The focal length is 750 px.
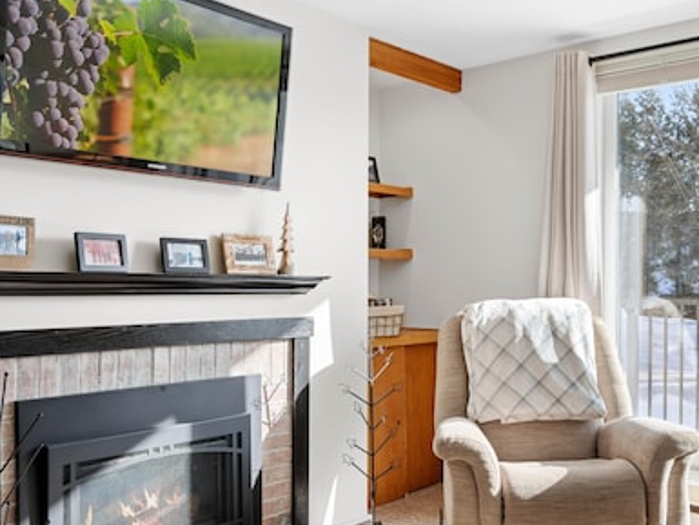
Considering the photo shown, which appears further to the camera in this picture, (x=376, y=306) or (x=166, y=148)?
(x=376, y=306)

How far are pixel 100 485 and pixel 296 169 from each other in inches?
57.8

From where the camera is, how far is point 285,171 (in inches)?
128

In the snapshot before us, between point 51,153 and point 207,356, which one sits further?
point 207,356

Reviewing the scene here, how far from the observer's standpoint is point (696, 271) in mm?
3371

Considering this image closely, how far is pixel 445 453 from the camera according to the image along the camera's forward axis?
2.49 meters

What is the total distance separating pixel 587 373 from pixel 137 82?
80.4 inches

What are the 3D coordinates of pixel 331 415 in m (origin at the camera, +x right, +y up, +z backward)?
(-0.08, -0.70, -3.40)

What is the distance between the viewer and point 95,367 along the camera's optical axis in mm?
2630

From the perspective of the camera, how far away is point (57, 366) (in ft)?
8.34

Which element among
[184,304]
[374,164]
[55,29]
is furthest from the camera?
[374,164]

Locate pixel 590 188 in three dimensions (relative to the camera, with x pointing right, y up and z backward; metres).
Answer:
(1.18, 0.36, -3.55)

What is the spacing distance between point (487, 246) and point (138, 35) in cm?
218

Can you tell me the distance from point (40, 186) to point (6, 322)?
1.46 ft

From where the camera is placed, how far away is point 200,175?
2.87 meters

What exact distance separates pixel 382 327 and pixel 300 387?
78cm

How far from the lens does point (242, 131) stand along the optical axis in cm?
295

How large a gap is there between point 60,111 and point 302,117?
1099mm

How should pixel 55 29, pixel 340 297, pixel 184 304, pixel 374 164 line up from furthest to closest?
pixel 374 164
pixel 340 297
pixel 184 304
pixel 55 29

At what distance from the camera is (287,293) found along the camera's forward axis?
10.5ft

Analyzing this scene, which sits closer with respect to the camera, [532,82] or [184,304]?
[184,304]

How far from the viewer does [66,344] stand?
2.53m

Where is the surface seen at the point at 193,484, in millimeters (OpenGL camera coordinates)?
(-583, -838, -2874)
